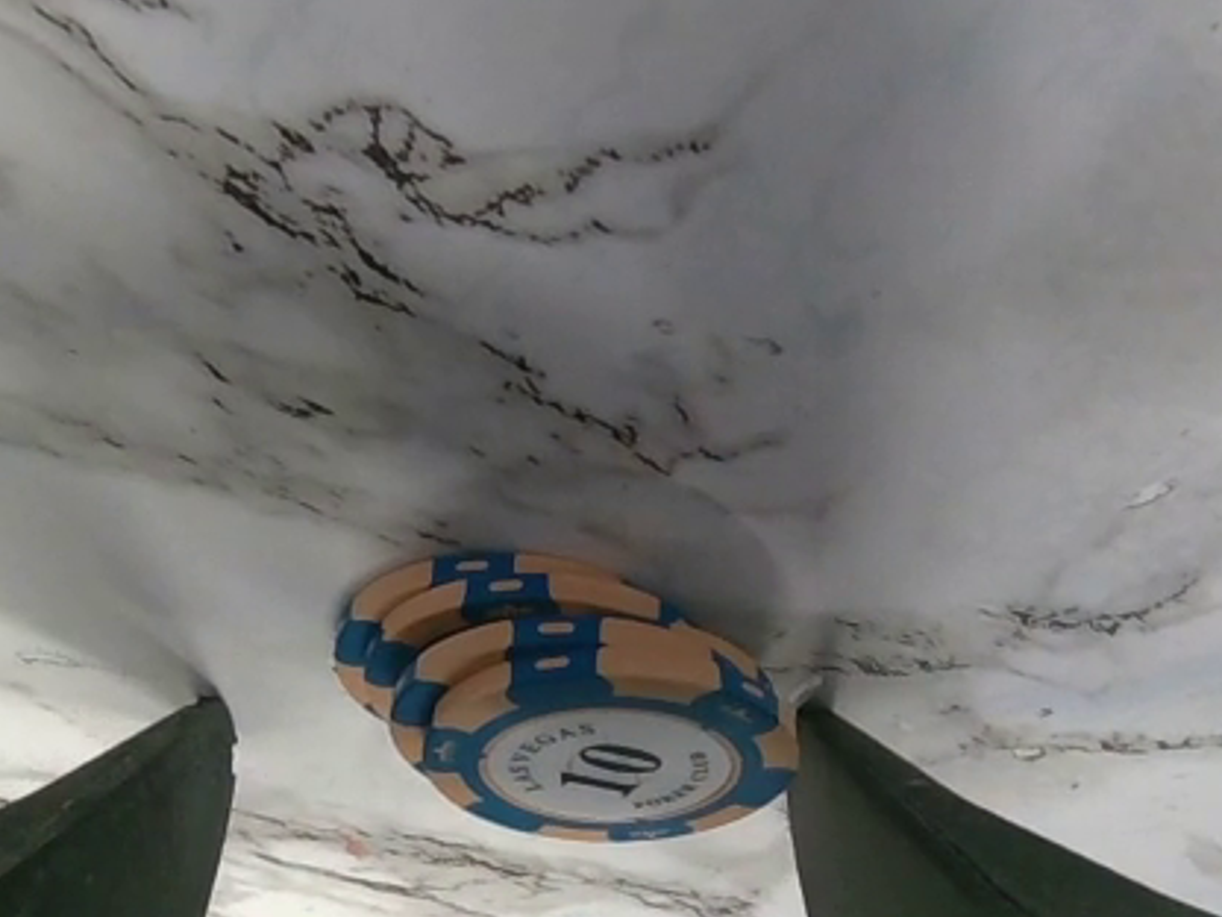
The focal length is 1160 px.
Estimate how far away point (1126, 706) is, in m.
0.14
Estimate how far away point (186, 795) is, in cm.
13.0
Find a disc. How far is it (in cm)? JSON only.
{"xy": [644, 736], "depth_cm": 11.7}
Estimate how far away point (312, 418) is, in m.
0.10
